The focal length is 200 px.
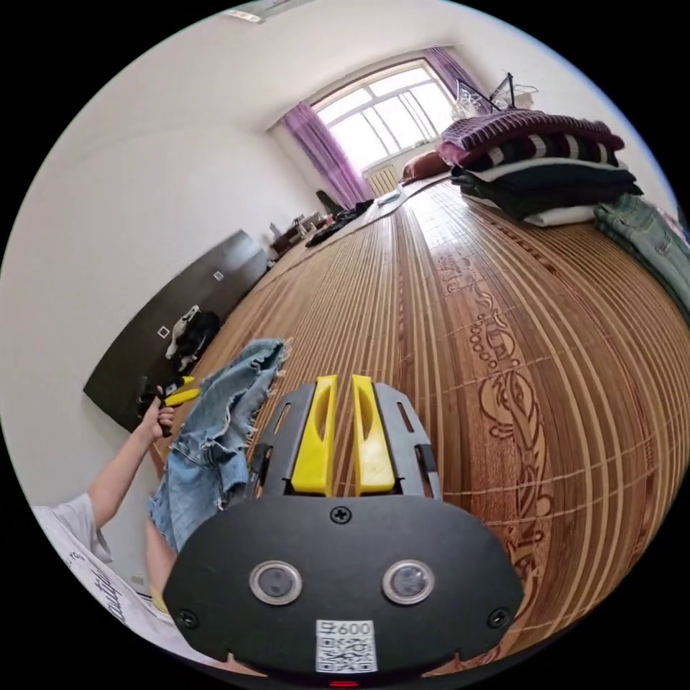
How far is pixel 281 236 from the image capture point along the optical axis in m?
2.365

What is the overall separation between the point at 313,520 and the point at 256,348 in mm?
481

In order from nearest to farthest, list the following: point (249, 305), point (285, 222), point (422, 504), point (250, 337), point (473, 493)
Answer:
point (422, 504) < point (473, 493) < point (250, 337) < point (249, 305) < point (285, 222)

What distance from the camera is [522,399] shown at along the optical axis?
105 mm

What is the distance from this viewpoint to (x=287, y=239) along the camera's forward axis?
236.6cm

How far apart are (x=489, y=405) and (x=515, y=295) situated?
0.118 meters

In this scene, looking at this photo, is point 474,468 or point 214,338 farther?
point 214,338

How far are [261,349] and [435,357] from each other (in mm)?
396

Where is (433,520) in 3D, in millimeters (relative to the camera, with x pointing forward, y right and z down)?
(39, 23, 43)

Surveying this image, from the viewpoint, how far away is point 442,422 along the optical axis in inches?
5.72

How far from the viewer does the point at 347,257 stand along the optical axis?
628 mm

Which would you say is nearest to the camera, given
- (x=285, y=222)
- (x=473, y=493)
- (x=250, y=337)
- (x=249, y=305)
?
(x=473, y=493)

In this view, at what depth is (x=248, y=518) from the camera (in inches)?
1.53

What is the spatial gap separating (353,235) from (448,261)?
65.4 cm

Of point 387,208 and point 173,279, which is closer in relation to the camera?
point 387,208

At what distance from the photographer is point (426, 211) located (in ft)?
1.496

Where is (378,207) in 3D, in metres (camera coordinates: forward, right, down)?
(1.034, 0.203, -0.895)

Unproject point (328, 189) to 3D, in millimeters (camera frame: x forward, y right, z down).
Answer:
(3496, -365, -3544)

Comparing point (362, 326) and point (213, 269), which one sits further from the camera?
point (213, 269)

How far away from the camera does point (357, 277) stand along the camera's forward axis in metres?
0.481

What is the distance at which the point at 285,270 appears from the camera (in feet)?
3.564

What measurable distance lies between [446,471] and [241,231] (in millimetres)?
2884

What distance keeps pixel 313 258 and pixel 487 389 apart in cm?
94.0
